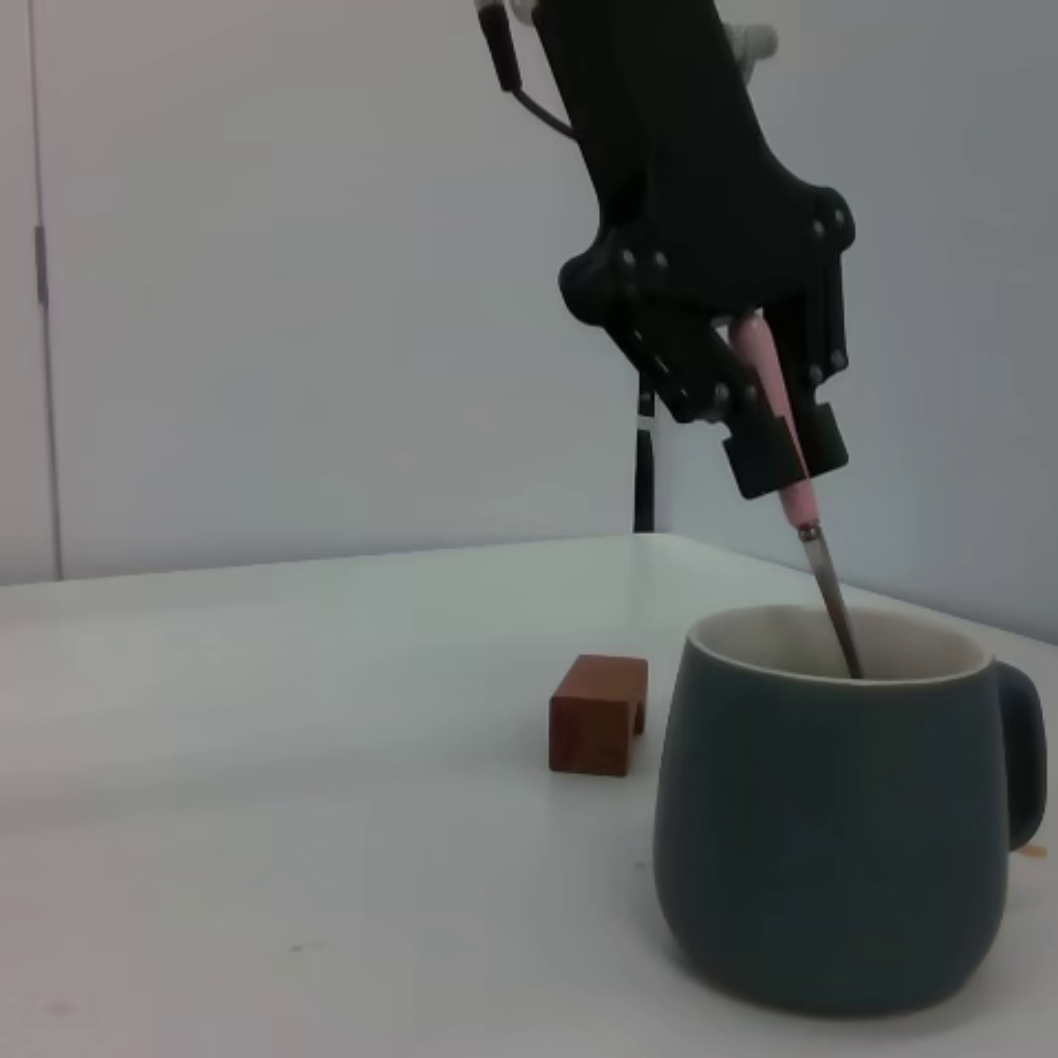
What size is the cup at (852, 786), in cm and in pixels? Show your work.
True span ≈ 11.2 cm
Endpoints: (824, 1015), (875, 610)
Span in the image = √((875 − 824)² + (1015 − 610)²) = 408 px
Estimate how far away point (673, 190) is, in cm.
35.5
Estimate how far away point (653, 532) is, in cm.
104.2
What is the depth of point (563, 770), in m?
0.50
